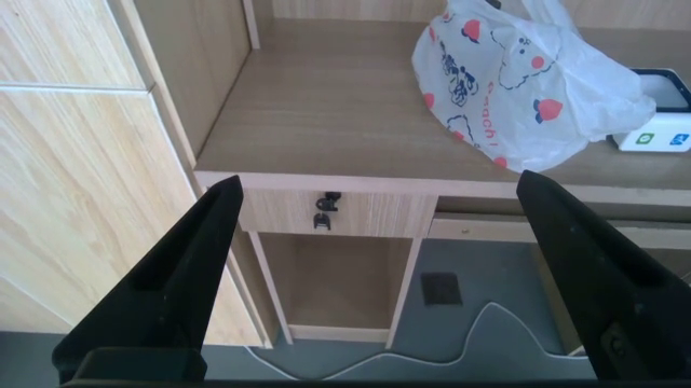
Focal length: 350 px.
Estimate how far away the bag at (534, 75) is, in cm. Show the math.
True span ≈ 16.3 cm
Endpoints: (471, 144), (577, 30)
Apparent span = √((577 - 471)² + (144 - 30)²) = 156 px
Depth = focal length × true span / apparent span = 350 × 16.3 / 156 = 36.6 cm
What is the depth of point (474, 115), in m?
0.437
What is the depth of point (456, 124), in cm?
47.4
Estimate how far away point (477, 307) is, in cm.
106.2
